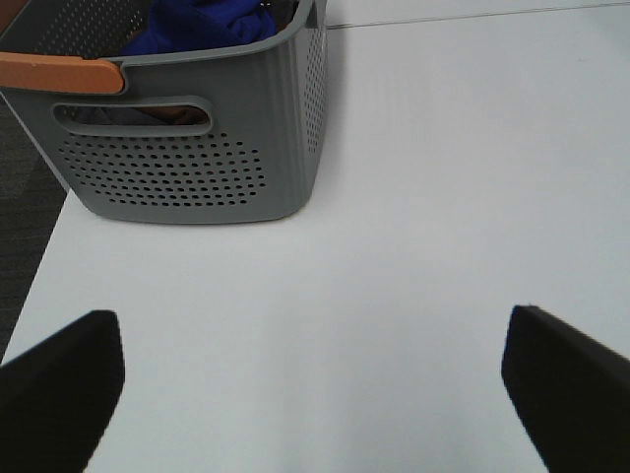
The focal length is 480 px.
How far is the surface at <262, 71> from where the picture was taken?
Roughly 13.4 inches
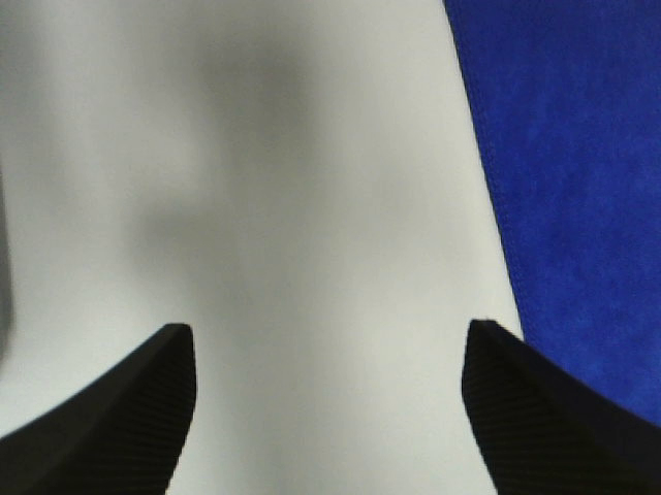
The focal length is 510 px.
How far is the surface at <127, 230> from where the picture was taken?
Roughly 8.1 inches
